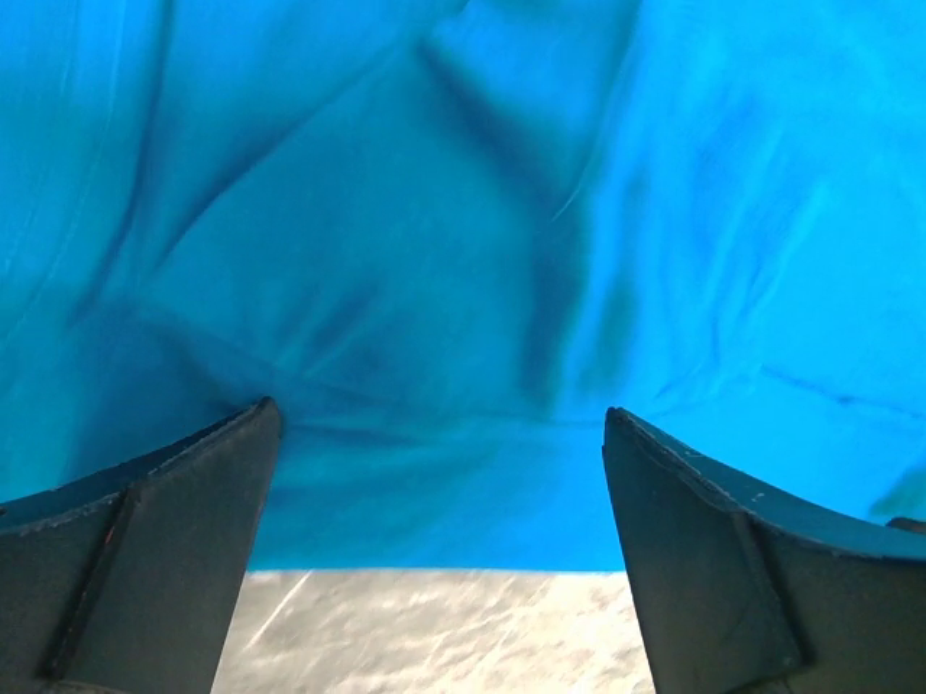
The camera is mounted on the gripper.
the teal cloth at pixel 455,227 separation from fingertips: 0.051 m
